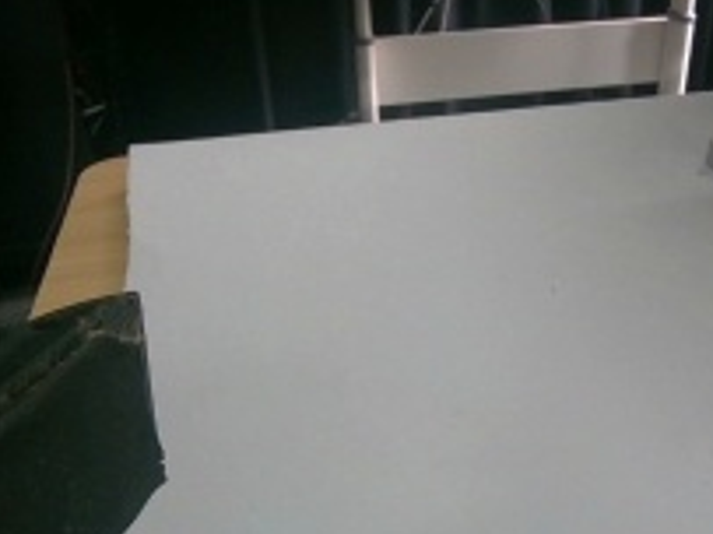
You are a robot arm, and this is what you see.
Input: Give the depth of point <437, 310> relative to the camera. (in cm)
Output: 24.8 cm
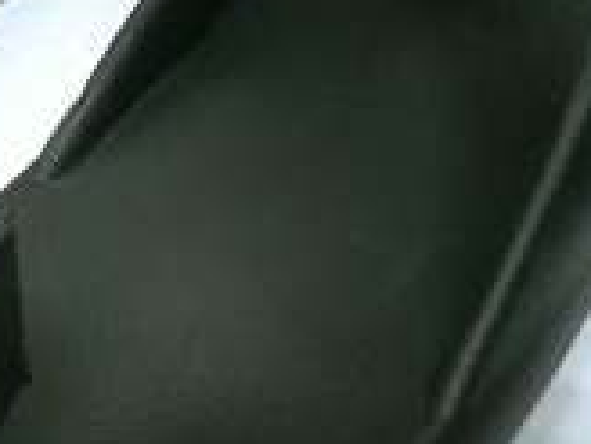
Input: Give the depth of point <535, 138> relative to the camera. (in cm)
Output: 17.7 cm
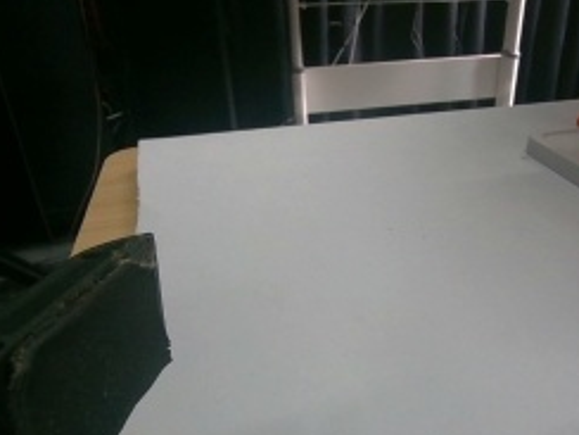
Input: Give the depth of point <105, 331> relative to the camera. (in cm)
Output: 7.6 cm
